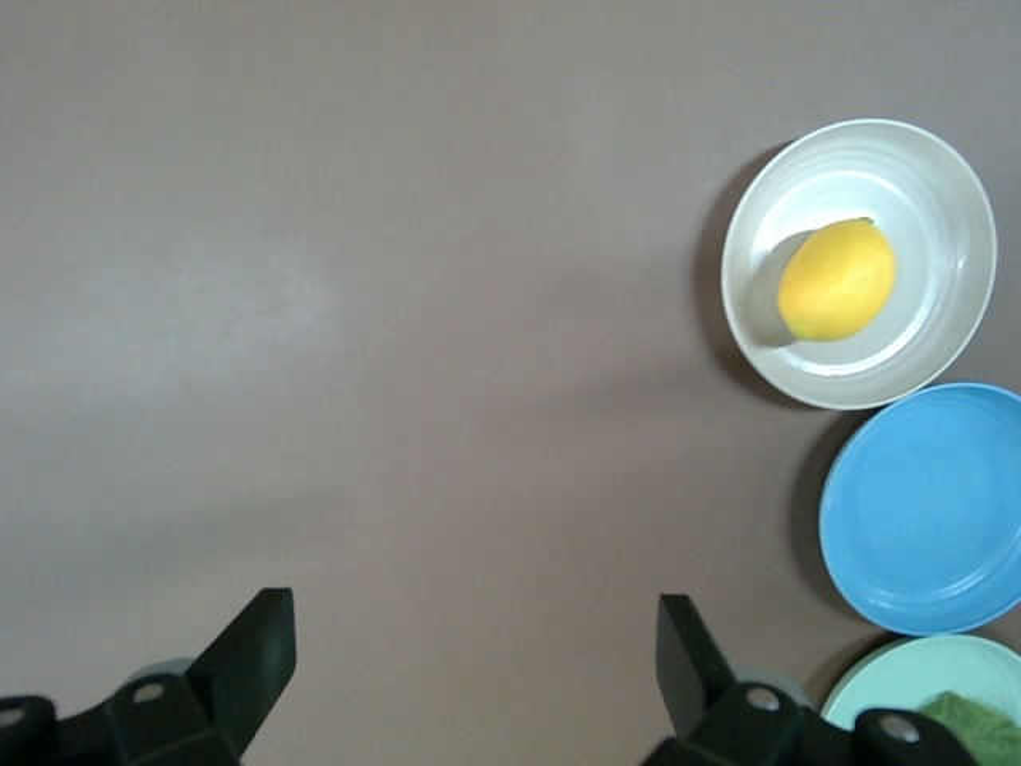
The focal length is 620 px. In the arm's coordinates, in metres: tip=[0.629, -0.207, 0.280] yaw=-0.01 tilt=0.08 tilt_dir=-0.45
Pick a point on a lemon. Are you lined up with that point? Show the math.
Lemon: pixel (835, 281)
Spot straight below the gripper: (474, 428)
Error right in the image ≈ 0.229 m
Error up in the image ≈ 0.100 m
Image right, in the arm's axes = (cos(yaw), sin(yaw)) = (cos(-0.01), sin(-0.01)) = (1.000, -0.010)
Image up, in the arm's axes = (-sin(yaw), cos(yaw)) = (0.010, 1.000)
Move = error right × image right + error up × image up = 0.229 × (1.000, -0.010) + 0.100 × (0.010, 1.000) = (0.230, 0.098) m
Goal = tip + move = (0.629, -0.207) + (0.230, 0.098) = (0.859, -0.109) m
Length of the move = √(0.230² + 0.098²) = 0.250 m
Lined up (within 0.02 m)? 0.250 ≥ 0.02, so no
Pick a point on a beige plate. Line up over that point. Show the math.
Beige plate: pixel (942, 342)
Spot straight below the gripper: (474, 428)
Error right in the image ≈ 0.336 m
Error up in the image ≈ 0.058 m
Image right, in the arm's axes = (cos(yaw), sin(yaw)) = (cos(-0.01), sin(-0.01)) = (1.000, -0.010)
Image up, in the arm's axes = (-sin(yaw), cos(yaw)) = (0.010, 1.000)
Move = error right × image right + error up × image up = 0.336 × (1.000, -0.010) + 0.058 × (0.010, 1.000) = (0.337, 0.055) m
Goal = tip + move = (0.629, -0.207) + (0.337, 0.055) = (0.966, -0.152) m
Length of the move = √(0.337² + 0.055²) = 0.341 m
Lined up already (within 0.02 m)? 0.341 ≥ 0.02, so no
